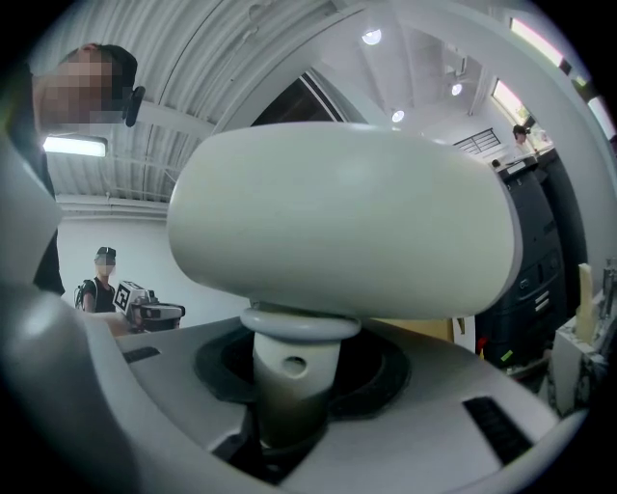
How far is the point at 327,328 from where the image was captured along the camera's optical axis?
55 millimetres

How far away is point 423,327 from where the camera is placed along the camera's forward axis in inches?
11.78

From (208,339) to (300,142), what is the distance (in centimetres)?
8.8

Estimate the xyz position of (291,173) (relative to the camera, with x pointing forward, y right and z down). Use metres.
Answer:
(0.041, -0.005, -0.021)

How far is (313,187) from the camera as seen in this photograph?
0.132 feet

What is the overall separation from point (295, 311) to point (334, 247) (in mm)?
38

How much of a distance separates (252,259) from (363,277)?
0.123ft

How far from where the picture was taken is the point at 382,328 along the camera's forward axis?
0.070 meters

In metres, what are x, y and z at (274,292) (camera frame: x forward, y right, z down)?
(0.055, -0.013, 0.019)

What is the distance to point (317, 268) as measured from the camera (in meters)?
0.045

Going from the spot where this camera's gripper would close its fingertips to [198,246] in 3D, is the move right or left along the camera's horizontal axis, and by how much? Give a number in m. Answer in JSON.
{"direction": "left", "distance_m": 0.036}

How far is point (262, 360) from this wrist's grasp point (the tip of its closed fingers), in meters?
0.050

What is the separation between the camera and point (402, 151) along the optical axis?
37 mm

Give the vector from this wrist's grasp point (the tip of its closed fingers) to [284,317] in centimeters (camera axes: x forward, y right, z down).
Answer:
(-4.8, -0.2, -2.1)

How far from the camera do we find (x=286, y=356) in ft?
0.187

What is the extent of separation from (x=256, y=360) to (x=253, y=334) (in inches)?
0.59

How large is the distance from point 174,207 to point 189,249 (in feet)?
0.063

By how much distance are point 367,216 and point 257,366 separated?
87mm

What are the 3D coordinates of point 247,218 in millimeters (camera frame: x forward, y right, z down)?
(44, -19, -8)

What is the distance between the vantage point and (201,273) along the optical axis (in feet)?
0.189

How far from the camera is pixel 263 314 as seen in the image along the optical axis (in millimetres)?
60
